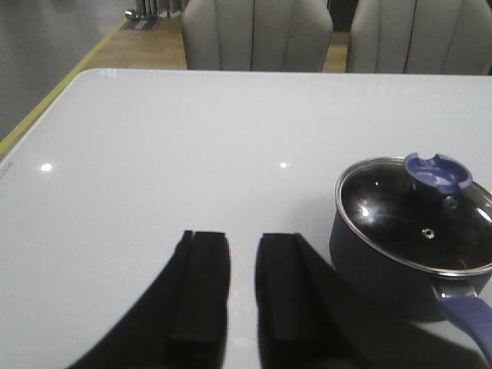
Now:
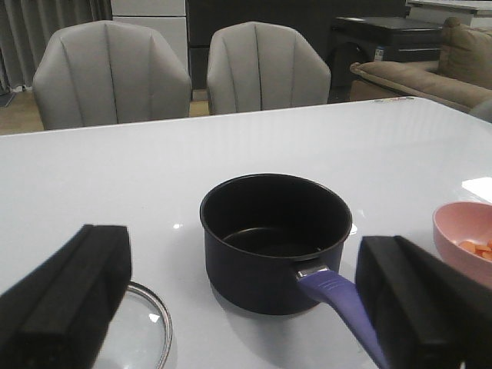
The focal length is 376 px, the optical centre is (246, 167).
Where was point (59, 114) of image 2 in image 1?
[201, 50]
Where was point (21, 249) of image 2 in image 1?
[165, 185]
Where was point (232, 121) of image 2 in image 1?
[373, 83]
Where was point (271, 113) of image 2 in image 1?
[421, 78]
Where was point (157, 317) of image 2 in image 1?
hidden
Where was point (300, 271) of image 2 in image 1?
[442, 291]
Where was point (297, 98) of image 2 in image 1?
[451, 60]
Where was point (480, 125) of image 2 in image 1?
out of view
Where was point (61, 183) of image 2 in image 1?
[200, 126]
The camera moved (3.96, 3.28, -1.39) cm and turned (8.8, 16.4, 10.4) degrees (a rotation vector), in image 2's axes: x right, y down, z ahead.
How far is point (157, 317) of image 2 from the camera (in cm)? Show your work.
Match in image 1: hidden, so can't triangulate
Depth ≈ 39.5 cm
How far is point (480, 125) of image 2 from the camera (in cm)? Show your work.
Match in image 1: out of view, so can't triangulate
Depth ≈ 93.3 cm
